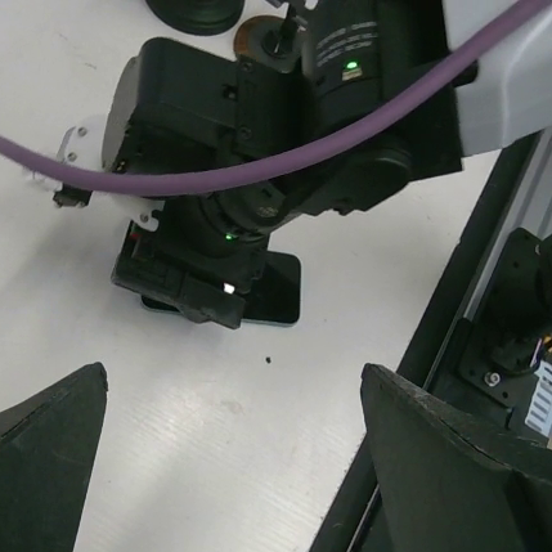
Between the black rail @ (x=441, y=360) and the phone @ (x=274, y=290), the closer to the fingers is the phone.
